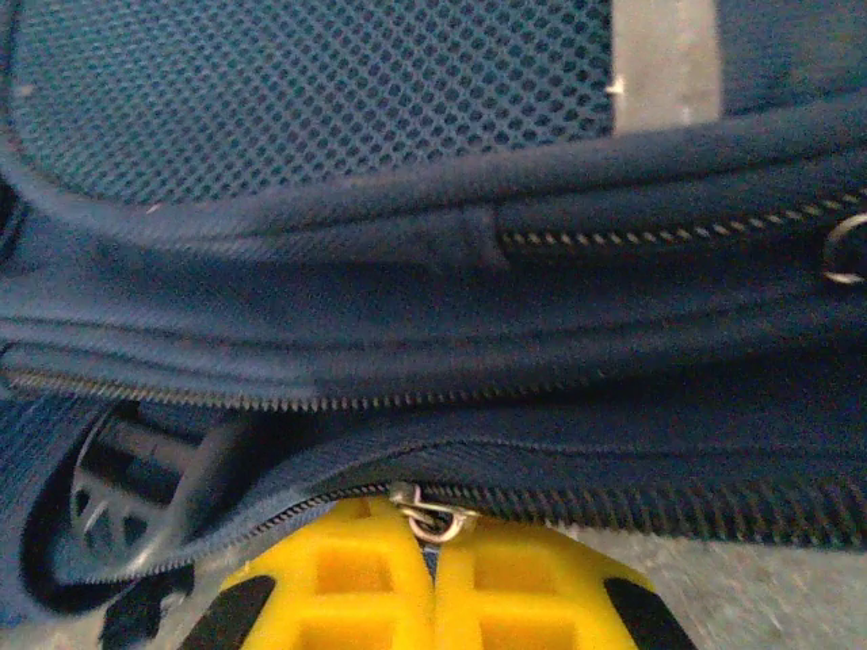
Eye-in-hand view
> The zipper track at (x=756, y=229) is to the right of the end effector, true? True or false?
true
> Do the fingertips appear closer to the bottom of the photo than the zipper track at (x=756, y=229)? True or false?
true
